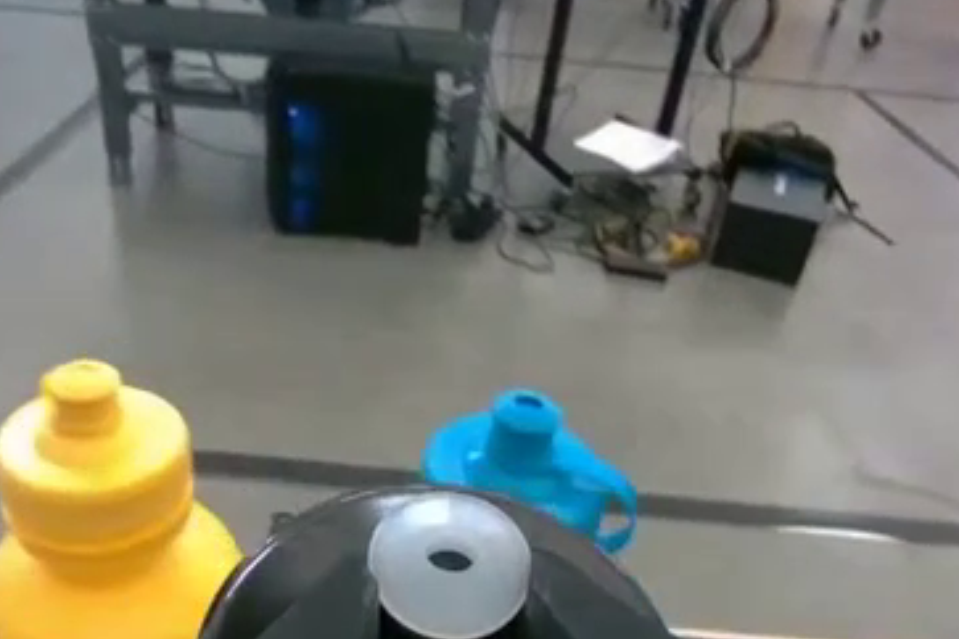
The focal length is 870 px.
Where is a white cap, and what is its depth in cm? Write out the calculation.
Position in the image: (450, 547)
Opposite edges: (371, 569), (529, 569)
Size in pixels = 529 - 371 = 158 px
Actual size ~ 1.8 cm
Depth = focal length * actual size / size in pixels = 870 * 1.8 / 158 = 9.9 cm
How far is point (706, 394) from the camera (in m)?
2.195
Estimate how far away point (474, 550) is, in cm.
10.0
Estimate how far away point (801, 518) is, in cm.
186.3
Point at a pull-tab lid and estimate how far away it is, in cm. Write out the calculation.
Position in the image: (93, 463)
Opposite edges: (92, 363), (92, 553)
Size in pixels = 553 - 363 = 190 px
Actual size ~ 4.7 cm
Depth = focal length * actual size / size in pixels = 870 * 4.7 / 190 = 21.5 cm
